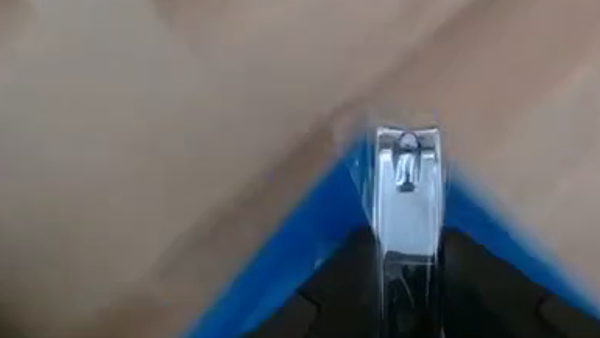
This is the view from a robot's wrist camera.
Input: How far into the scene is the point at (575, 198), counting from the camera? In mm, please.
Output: 186
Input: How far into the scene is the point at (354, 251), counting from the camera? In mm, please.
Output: 92
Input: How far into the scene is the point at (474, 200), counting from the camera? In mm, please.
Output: 186
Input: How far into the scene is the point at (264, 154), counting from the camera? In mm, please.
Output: 184
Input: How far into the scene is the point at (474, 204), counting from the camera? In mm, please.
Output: 186
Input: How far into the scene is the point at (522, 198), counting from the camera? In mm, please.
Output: 186
